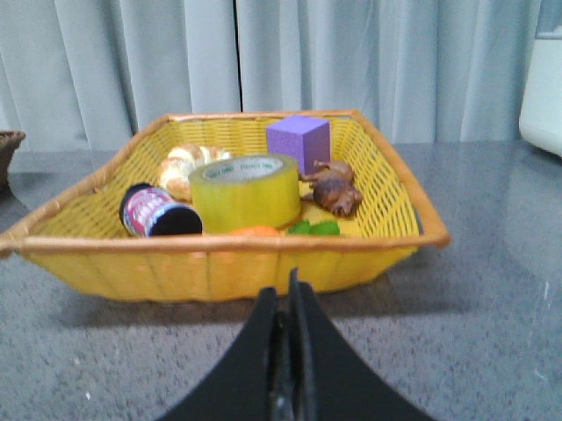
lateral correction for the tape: Left
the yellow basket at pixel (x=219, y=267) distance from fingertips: 16.8cm
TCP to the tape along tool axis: 27.3cm
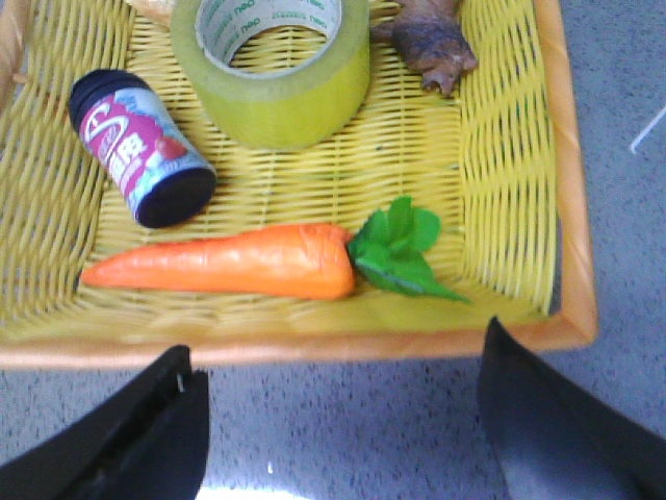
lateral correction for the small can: Left
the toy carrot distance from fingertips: 14.8cm
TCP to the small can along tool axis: 16.2cm
